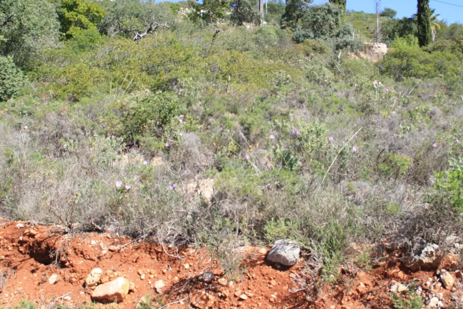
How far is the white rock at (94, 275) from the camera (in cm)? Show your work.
Edge pixels: (95, 267), (95, 286)
Real span ≈ 15.2 cm
Span in the image = 286 - 267 = 19 px
Focal length ≈ 450 px
Depth = focal length * real span / span in the image = 450 * 15.2 / 19 = 360.0 cm
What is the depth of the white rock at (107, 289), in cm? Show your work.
Edge pixels: (92, 292), (128, 292)
Real span ≈ 28.1 cm
Span in the image = 128 - 92 = 36 px
Depth = focal length * real span / span in the image = 450 * 28.1 / 36 = 351.2 cm
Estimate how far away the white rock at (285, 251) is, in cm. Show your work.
Edge pixels: (266, 255), (299, 255)
Real span ≈ 26.2 cm
Span in the image = 299 - 266 = 33 px
Depth = focal length * real span / span in the image = 450 * 26.2 / 33 = 357.3 cm
